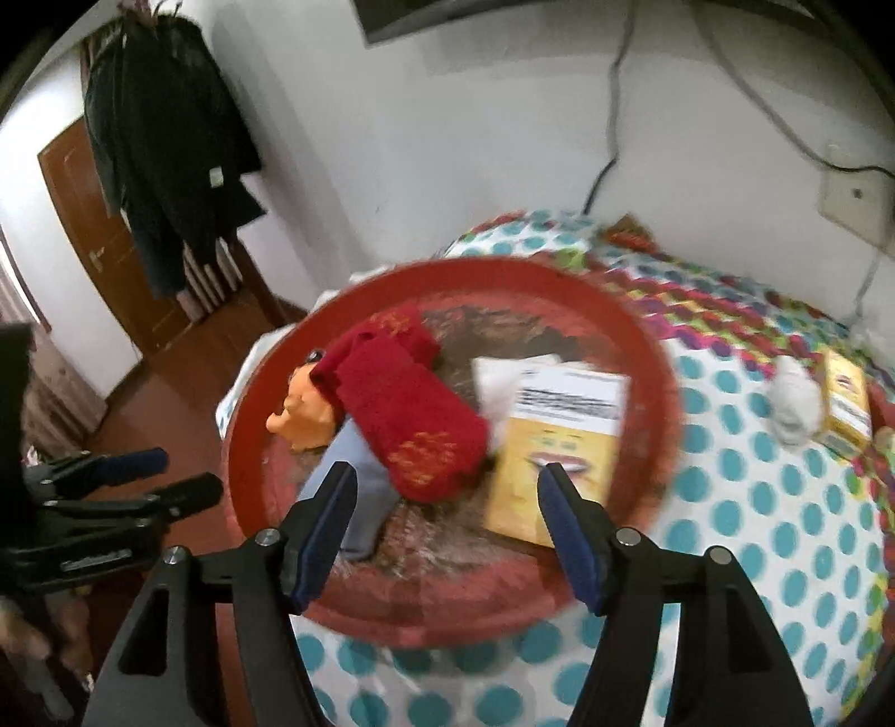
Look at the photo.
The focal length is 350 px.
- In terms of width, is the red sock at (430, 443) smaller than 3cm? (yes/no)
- No
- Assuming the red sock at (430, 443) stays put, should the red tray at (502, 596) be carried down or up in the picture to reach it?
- Up
